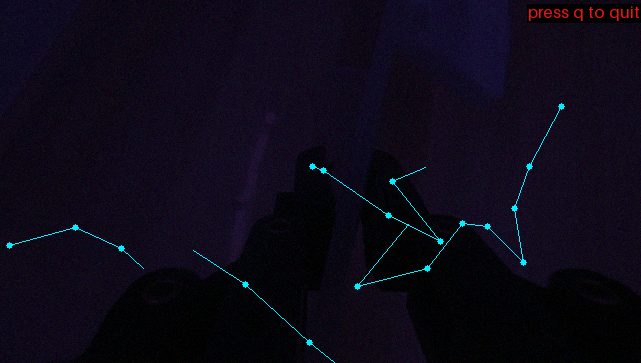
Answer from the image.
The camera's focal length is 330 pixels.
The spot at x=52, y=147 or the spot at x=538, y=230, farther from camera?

The spot at x=52, y=147.

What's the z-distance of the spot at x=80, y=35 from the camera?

246 millimeters.

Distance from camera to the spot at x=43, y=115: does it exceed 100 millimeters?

Yep.

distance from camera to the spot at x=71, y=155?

212 millimeters.

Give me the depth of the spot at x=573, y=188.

167 millimeters.

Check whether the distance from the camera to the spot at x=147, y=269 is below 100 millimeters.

Nope.

